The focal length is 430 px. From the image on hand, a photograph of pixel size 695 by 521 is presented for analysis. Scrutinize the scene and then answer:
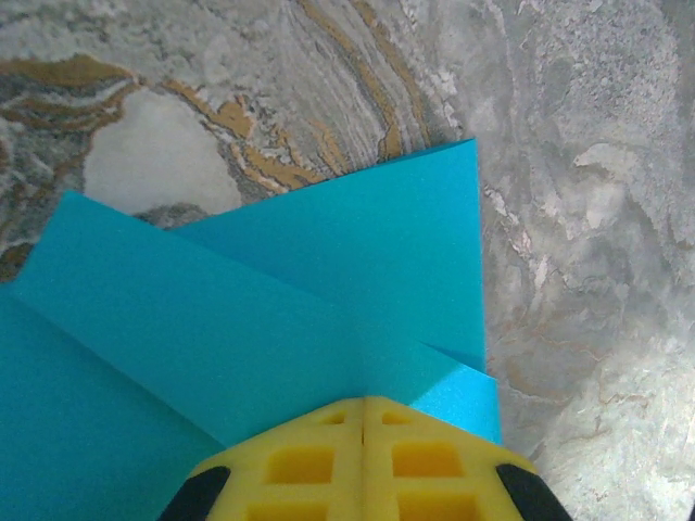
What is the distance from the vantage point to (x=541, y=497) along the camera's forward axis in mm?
55

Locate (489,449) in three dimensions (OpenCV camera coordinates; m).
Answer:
(0.022, 0.030, 0.067)

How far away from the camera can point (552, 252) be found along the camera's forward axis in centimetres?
12.5

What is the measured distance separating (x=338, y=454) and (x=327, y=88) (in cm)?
6.0

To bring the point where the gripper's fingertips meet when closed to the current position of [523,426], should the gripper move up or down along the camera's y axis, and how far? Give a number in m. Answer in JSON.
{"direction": "down", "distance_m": 0.020}

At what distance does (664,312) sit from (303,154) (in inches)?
7.78

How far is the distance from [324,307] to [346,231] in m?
0.014

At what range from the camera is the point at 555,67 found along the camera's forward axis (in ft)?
0.347

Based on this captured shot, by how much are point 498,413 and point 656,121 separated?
4.43 inches

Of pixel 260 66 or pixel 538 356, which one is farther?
pixel 538 356

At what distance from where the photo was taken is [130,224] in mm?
55

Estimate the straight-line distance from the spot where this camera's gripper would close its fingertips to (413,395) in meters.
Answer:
0.014

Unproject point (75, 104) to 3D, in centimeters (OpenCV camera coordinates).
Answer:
(-3.5, -2.0, 5.3)

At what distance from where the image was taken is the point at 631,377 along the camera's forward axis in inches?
7.41

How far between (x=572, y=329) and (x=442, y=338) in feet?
0.229

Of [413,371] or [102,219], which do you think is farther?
[413,371]

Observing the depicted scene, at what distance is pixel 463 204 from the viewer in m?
0.092

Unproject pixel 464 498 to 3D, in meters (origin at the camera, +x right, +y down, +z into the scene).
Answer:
(0.015, 0.032, 0.058)

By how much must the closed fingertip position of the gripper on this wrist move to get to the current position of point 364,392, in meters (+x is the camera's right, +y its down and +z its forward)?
(0.001, -0.008, -0.004)

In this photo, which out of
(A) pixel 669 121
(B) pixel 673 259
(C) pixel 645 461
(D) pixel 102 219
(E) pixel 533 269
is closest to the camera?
(D) pixel 102 219

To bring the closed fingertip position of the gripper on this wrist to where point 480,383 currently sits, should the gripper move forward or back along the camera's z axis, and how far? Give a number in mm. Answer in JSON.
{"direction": "forward", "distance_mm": 18}

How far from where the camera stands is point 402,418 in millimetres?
80

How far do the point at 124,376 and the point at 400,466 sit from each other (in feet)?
0.151

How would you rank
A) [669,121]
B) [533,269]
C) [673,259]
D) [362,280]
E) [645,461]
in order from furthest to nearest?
[645,461]
[673,259]
[669,121]
[533,269]
[362,280]

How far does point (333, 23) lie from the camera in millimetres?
70

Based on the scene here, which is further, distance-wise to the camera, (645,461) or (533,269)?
(645,461)

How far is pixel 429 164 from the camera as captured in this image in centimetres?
8.5
